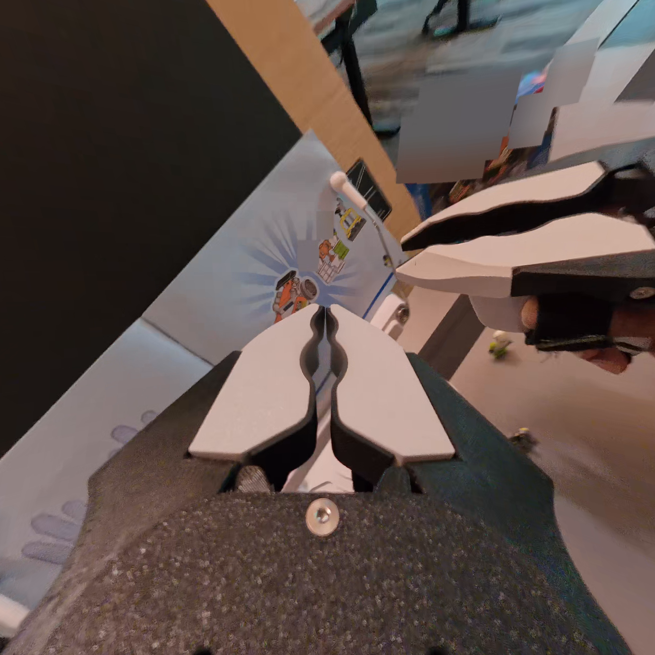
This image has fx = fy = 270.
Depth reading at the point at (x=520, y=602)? The depth is 4.0 cm.
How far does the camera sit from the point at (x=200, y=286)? About 12.8 cm.
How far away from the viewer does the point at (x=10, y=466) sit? Close to 10.5 cm.
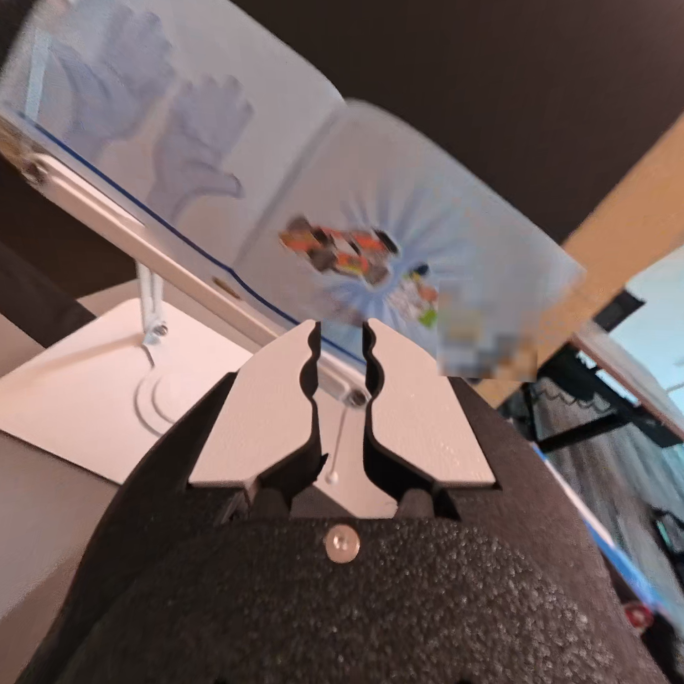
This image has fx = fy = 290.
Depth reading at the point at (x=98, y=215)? The depth is 13.5 cm.
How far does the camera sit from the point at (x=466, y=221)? About 13.9 cm.
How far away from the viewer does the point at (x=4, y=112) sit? Close to 14.0 cm.
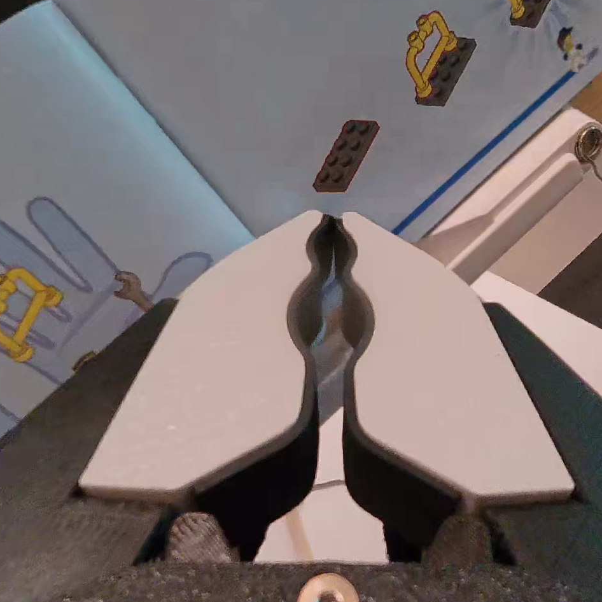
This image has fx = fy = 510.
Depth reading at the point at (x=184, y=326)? The depth is 9.1 cm.
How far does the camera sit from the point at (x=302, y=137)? About 12.9 cm.
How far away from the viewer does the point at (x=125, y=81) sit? Close to 11.1 cm.
